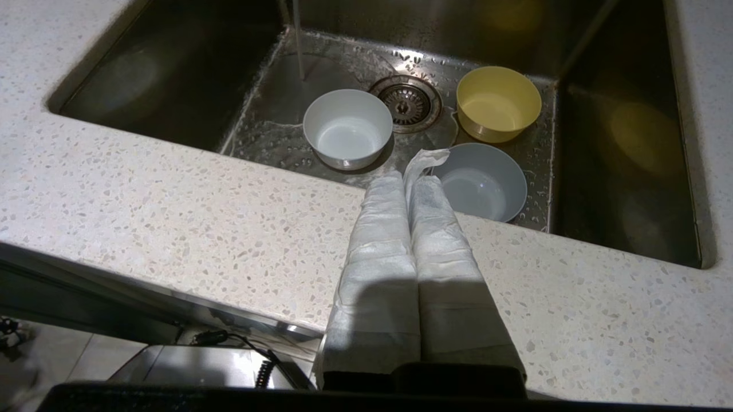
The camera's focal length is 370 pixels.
* **the surface at x=459, y=72 rearward offset from the counter near x=172, y=201:** 33 centimetres.
* **depth at the grey bowl near x=481, y=183:** 47 centimetres.
* **the drain strainer near x=406, y=102/the surface at x=204, y=288 farther from lens:** The drain strainer near x=406, y=102.
* **the yellow bowl near x=497, y=103 z-depth:** 53 centimetres.
* **the white bowl near x=347, y=127 distance from viewpoint:** 51 centimetres.
* **measured depth of the surface at x=669, y=385:** 20 centimetres.
